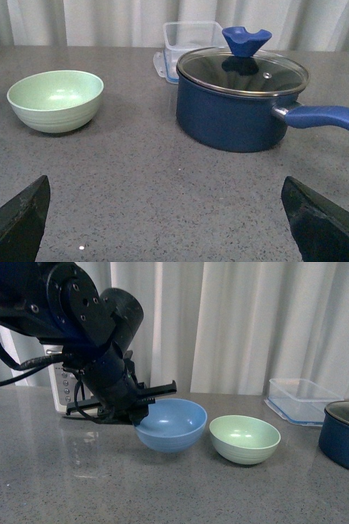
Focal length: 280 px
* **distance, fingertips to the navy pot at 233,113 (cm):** 25.6
